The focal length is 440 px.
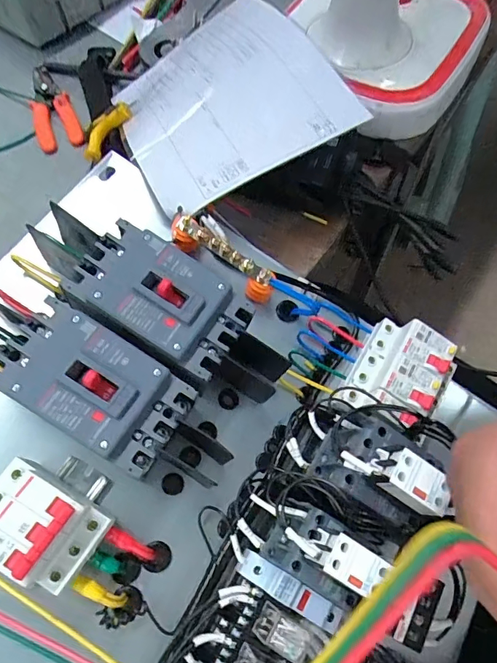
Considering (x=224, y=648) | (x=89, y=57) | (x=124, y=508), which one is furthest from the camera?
(x=89, y=57)

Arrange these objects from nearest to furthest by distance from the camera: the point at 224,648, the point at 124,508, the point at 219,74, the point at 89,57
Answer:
1. the point at 224,648
2. the point at 124,508
3. the point at 219,74
4. the point at 89,57

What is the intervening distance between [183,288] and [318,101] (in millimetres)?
232

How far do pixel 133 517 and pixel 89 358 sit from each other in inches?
5.36

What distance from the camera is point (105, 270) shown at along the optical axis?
34.4 centimetres

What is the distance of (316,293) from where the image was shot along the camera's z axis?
1.382 feet

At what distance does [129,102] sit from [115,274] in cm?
30.3

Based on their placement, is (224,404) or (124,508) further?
(224,404)

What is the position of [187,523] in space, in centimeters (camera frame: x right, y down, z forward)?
(-5.0, 15.9, 34.5)

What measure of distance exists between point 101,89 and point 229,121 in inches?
9.91

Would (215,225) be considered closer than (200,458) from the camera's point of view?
No

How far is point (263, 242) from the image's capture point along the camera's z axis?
1.523 feet

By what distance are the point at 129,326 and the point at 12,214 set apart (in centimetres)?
28.6

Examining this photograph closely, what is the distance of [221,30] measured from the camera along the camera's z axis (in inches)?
20.45

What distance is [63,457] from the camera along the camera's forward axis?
13.35 inches

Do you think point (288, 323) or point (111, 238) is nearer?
point (111, 238)

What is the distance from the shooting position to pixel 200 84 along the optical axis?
0.47 meters

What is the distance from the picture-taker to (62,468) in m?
0.34

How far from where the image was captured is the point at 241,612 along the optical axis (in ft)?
0.97

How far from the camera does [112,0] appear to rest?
0.67 m

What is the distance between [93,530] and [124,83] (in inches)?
21.63

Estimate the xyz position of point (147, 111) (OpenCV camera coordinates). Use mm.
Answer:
(-108, -233, 492)

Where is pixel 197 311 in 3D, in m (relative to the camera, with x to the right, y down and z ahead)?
(-0.038, -0.013, 0.329)
